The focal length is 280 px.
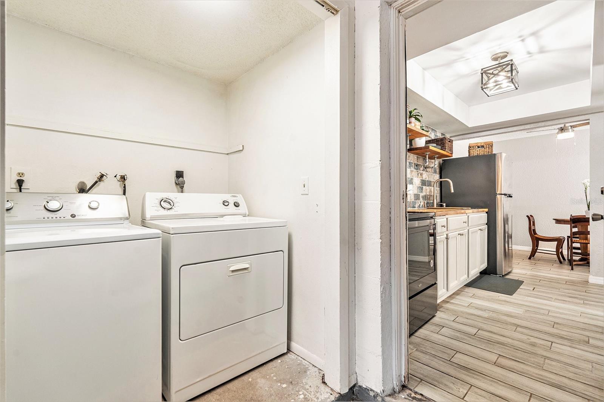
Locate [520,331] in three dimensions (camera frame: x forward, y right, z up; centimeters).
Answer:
(207, 162, -97)

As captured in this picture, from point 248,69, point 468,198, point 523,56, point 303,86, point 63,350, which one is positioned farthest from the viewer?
point 468,198

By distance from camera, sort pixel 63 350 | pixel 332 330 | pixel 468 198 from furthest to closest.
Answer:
pixel 468 198 > pixel 332 330 > pixel 63 350

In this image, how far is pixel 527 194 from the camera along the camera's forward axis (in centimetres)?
534

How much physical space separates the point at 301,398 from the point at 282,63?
6.59ft

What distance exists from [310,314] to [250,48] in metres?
1.83

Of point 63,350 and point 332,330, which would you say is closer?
point 63,350

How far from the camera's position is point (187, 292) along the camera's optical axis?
1384 mm

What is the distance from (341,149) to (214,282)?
957 mm

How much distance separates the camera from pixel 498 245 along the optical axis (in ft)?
12.0

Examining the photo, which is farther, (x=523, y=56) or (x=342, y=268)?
(x=523, y=56)

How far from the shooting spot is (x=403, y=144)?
144 centimetres

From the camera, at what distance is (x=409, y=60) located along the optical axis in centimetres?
274

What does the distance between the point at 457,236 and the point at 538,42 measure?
193 centimetres

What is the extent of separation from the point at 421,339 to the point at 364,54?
188cm

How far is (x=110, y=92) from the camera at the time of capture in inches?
75.6

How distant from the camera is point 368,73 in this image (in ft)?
4.60

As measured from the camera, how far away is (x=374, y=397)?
135 cm

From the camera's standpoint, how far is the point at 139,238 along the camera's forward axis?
1243 millimetres

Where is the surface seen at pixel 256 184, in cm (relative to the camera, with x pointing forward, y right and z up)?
(216, -35, 12)

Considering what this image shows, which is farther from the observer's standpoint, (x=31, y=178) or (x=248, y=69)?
(x=248, y=69)

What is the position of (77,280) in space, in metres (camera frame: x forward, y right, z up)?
(1.08, -0.87, -0.31)

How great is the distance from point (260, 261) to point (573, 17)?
307cm
